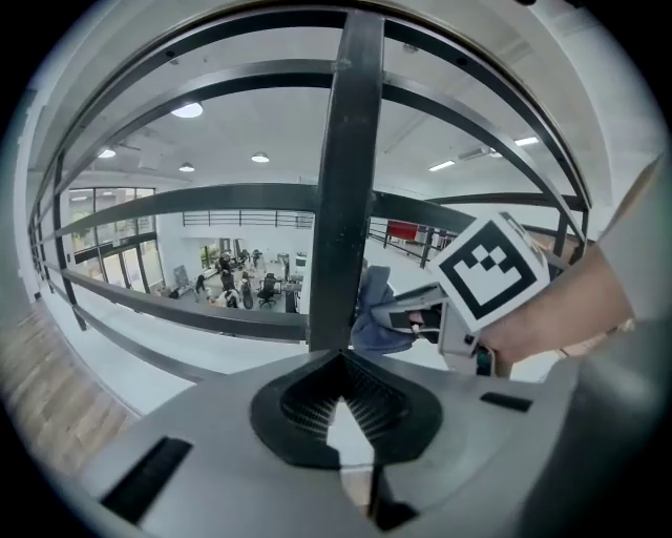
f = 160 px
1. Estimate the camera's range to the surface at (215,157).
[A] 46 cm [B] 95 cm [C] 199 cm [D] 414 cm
D
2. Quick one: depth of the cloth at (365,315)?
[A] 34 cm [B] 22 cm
B
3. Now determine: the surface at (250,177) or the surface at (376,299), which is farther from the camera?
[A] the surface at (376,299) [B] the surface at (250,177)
B
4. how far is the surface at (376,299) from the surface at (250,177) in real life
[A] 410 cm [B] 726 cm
B
